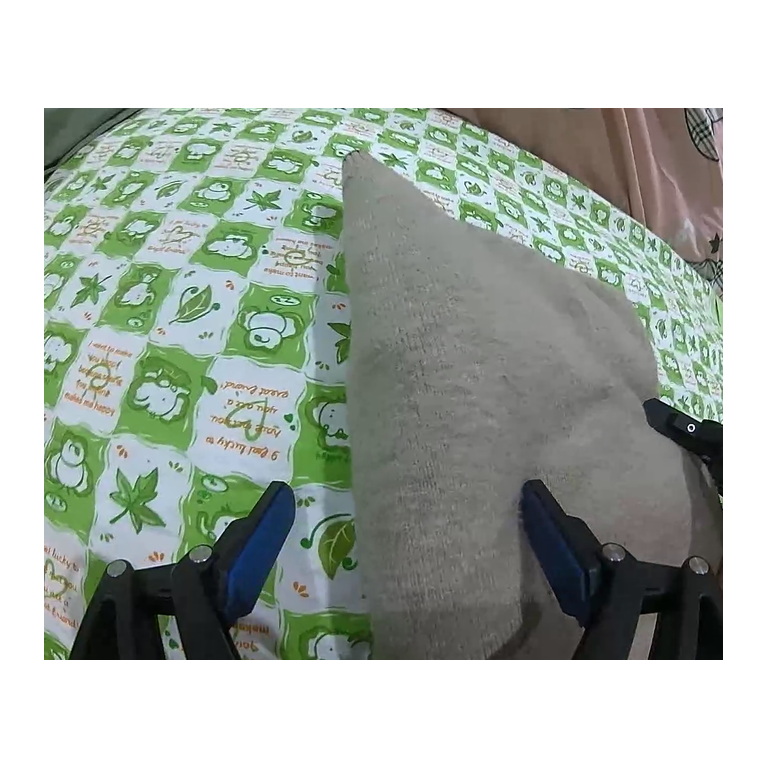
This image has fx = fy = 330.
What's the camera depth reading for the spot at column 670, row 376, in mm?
239
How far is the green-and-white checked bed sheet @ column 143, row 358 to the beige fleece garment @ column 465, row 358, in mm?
136
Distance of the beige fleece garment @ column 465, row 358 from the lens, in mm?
98
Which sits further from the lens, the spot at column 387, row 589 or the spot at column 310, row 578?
spot at column 310, row 578
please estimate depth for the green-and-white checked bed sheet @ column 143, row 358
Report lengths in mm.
121
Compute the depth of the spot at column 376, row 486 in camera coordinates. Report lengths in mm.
86
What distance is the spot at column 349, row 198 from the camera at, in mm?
145
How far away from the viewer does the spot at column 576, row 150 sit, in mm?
307
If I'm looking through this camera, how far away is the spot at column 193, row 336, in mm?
133
